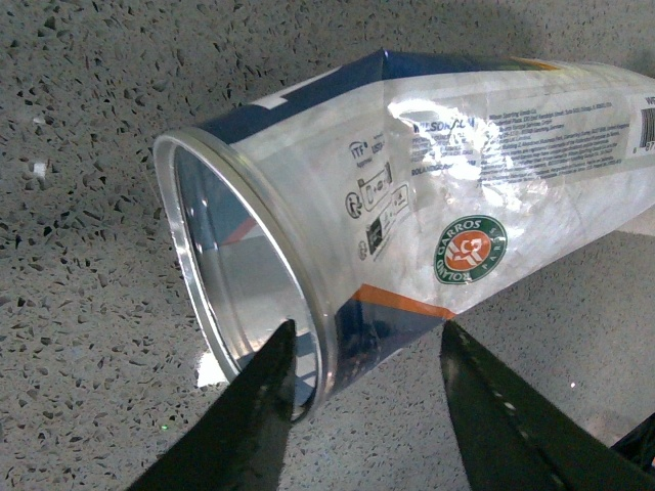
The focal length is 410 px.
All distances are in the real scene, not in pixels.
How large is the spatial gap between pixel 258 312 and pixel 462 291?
2.78 inches

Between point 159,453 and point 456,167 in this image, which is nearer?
point 456,167

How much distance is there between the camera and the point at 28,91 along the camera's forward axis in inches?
4.19

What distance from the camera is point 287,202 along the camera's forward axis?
0.082 m

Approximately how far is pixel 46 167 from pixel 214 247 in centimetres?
5.1

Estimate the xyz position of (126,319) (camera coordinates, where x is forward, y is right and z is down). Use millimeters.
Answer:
(130, -64, 22)

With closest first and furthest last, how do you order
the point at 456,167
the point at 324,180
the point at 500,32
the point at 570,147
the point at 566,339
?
1. the point at 324,180
2. the point at 456,167
3. the point at 570,147
4. the point at 500,32
5. the point at 566,339

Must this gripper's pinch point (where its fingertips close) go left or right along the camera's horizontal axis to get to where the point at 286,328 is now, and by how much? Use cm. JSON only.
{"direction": "left", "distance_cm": 1.9}

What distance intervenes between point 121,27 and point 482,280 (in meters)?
0.133

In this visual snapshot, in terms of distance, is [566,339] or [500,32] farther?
[566,339]

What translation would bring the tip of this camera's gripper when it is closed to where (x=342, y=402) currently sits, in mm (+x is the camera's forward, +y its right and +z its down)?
(87, -2, 48)

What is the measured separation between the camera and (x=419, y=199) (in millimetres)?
112

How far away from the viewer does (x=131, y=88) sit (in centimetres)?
12.0

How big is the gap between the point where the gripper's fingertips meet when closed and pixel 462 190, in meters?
0.053

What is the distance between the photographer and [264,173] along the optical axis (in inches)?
3.23

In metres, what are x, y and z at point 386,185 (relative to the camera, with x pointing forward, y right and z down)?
(0.102, 0.015, -0.016)

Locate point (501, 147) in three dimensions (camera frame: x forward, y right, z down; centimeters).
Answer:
(12.4, 5.3, -3.2)

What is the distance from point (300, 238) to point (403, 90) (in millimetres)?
52

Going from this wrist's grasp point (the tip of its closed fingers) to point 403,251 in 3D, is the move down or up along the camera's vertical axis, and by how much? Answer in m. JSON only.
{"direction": "up", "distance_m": 0.021}

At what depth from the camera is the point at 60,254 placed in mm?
117

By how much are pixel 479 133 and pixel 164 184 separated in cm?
9.4

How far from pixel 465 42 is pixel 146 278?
174mm

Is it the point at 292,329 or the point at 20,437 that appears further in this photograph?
the point at 20,437

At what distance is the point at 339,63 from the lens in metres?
0.156

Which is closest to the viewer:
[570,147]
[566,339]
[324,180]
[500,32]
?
[324,180]

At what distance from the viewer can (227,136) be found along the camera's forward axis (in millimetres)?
85

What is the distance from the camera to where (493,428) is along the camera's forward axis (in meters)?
0.073
